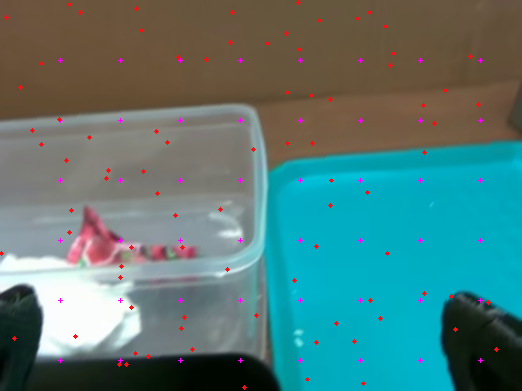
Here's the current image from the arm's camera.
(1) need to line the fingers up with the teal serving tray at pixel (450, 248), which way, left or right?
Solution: right
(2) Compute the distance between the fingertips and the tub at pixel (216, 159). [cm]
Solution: 28.0cm
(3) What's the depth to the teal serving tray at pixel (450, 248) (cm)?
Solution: 32.8cm
